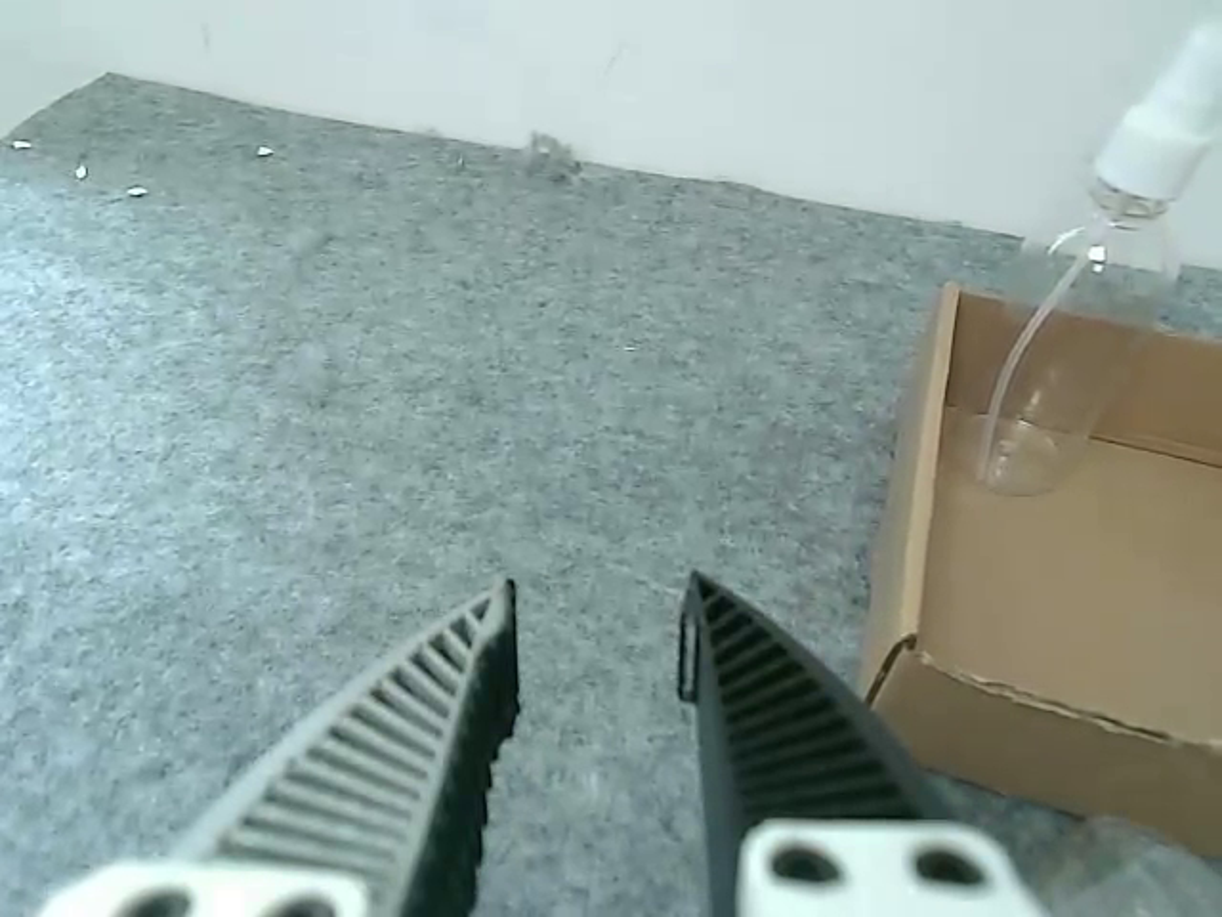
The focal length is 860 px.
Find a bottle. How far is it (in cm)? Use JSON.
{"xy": [1104, 266], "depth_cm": 26.5}
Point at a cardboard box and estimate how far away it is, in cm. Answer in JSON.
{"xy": [1041, 663], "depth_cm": 26.7}
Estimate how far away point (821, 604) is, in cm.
28.5
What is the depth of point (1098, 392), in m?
0.302
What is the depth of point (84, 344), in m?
0.353
